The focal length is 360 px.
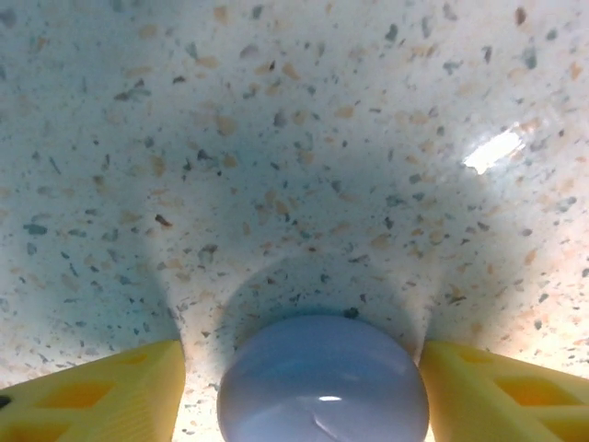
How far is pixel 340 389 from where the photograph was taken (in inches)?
2.82

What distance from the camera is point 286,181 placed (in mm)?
72

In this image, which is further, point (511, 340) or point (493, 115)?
point (511, 340)

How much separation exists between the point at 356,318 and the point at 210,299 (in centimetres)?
3.5

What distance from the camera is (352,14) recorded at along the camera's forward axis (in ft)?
0.189

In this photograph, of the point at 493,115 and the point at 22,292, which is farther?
the point at 22,292

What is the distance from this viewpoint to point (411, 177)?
0.229 ft

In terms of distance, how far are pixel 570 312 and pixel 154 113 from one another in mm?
101

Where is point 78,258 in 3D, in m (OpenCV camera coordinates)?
(-0.050, 0.008, 0.083)

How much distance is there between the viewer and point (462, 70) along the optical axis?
6.1 cm

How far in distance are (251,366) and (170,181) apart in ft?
0.138

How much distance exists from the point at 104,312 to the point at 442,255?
8.2cm

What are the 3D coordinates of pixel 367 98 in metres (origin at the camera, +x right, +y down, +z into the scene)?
(0.013, -0.022, 0.064)

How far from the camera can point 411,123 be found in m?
0.065

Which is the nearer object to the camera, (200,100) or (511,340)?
(200,100)

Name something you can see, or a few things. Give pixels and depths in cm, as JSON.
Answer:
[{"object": "purple case", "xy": [322, 387], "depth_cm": 7.2}]

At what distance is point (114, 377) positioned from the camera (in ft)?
0.236

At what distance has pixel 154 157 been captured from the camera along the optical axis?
0.071 meters
